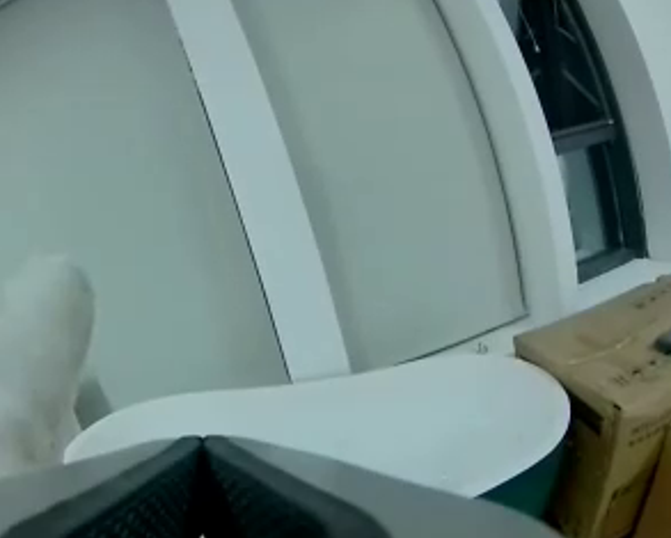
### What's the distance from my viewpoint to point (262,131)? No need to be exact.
It's about 101 cm away.

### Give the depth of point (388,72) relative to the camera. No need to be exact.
About 121 cm.

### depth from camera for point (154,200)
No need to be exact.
111 cm from the camera.

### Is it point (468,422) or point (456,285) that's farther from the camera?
point (456,285)

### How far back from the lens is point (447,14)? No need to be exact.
Its depth is about 119 cm.

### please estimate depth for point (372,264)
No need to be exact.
Its depth is about 130 cm.

